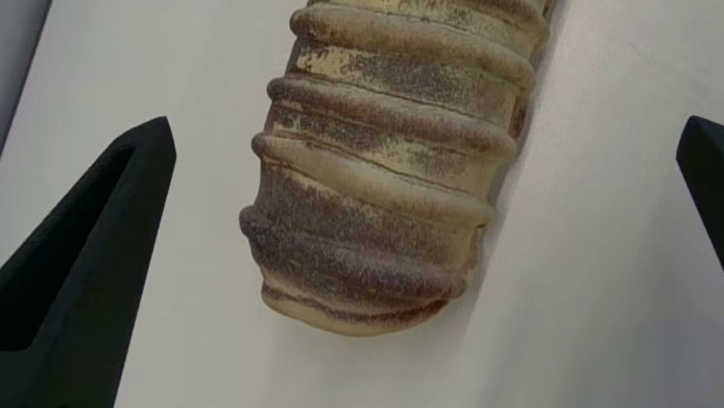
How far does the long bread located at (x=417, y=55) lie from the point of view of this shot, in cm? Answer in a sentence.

The range from the camera to the long bread located at (x=417, y=55) is 16.2 centimeters.

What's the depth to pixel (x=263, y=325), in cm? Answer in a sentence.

The distance between the lens and pixel (x=263, y=325) is 22.1 centimeters.

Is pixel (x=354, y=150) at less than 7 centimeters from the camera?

no

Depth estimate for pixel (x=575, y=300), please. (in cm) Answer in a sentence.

Measured from the camera, pixel (x=575, y=300) is 19.0 centimeters away.

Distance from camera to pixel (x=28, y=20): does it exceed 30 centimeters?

no

